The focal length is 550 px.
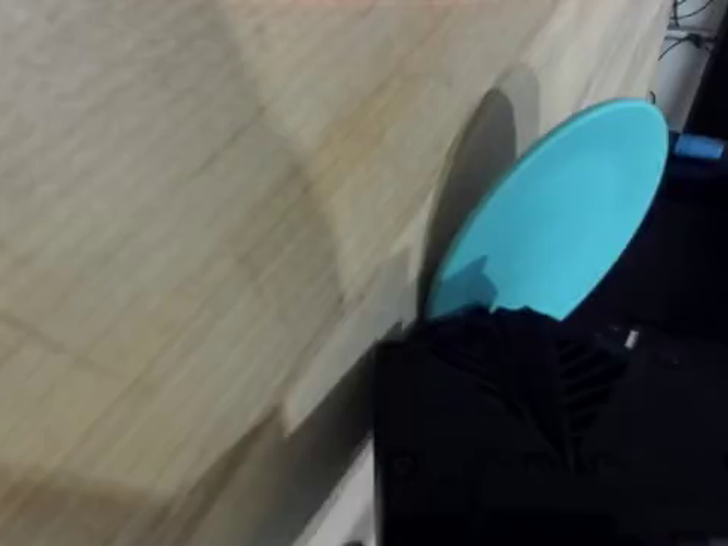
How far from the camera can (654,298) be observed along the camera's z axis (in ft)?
6.966

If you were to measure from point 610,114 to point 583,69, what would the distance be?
4.99 inches

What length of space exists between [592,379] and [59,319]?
13.5 cm

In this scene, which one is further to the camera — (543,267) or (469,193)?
(543,267)

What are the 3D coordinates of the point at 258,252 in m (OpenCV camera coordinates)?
(-0.018, -0.003, 0.094)

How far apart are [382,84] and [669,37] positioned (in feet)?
7.585

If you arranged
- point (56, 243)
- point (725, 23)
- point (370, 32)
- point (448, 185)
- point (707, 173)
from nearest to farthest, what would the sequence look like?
point (56, 243) < point (370, 32) < point (448, 185) < point (725, 23) < point (707, 173)

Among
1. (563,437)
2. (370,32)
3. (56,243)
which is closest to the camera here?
(56,243)

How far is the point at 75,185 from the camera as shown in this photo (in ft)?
0.202

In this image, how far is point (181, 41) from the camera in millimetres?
68

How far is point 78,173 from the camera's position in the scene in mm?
61

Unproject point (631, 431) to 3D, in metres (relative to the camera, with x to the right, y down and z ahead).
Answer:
(0.066, 0.039, 0.135)

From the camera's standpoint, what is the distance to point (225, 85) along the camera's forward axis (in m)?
0.076

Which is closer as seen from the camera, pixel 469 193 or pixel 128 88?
pixel 128 88

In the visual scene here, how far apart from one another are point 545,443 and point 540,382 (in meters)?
0.025

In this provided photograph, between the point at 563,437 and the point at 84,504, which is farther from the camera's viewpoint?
the point at 563,437

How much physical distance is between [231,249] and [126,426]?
30 millimetres

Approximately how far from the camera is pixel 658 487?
10.9 cm

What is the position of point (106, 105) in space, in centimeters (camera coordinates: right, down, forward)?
(-2.9, -1.9, 6.2)

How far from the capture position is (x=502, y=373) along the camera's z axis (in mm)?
157

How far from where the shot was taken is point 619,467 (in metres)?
0.125

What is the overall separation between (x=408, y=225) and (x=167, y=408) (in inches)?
3.24

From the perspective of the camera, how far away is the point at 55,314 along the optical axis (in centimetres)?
6.4
